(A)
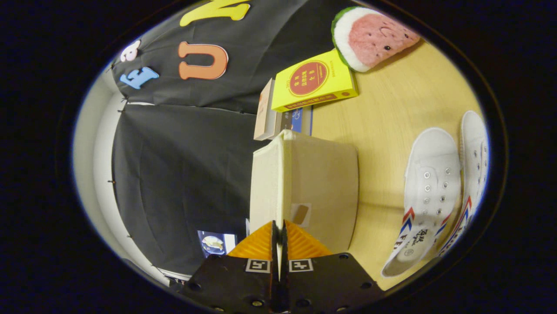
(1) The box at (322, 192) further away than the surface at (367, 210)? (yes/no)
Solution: no
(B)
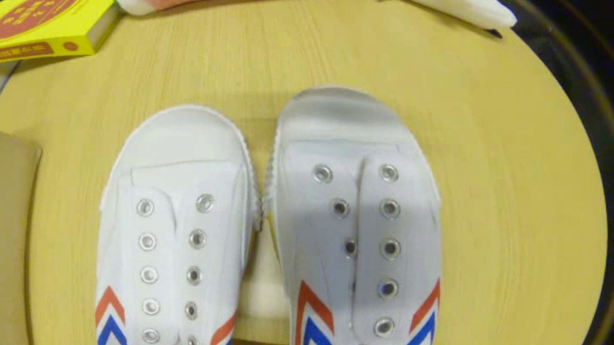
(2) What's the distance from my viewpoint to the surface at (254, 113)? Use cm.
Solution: 18 cm
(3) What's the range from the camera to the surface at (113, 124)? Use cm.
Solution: 18 cm
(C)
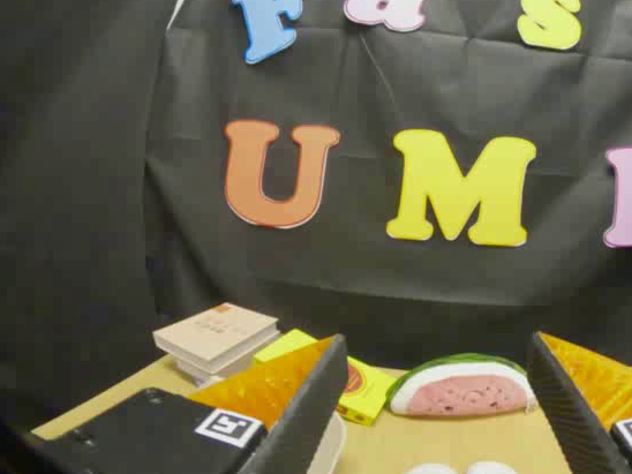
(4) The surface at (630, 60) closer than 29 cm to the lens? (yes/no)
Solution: no
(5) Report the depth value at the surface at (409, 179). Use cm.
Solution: 82 cm
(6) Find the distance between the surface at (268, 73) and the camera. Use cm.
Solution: 92 cm
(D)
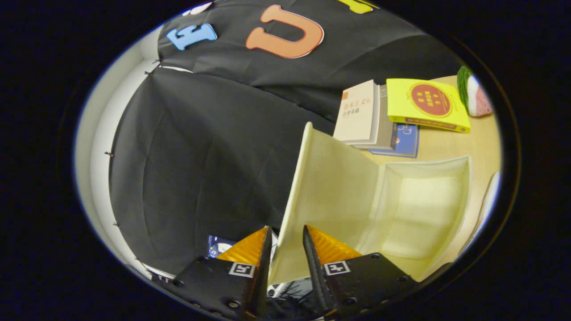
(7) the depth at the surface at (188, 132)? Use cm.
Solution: 63 cm
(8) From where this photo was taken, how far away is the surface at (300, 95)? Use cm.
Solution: 71 cm
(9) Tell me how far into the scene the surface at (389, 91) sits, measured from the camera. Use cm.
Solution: 30 cm
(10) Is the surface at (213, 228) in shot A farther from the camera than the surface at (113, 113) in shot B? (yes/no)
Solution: yes
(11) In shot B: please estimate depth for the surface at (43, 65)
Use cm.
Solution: 21 cm
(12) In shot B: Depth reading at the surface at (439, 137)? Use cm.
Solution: 19 cm
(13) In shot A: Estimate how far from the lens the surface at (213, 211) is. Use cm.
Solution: 87 cm
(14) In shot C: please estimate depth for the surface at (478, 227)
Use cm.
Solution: 78 cm
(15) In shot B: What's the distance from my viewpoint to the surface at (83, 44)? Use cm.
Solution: 19 cm
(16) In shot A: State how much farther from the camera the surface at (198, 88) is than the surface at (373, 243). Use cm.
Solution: 45 cm
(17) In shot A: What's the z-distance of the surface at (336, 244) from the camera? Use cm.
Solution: 20 cm
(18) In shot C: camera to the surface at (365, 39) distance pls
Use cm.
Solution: 82 cm
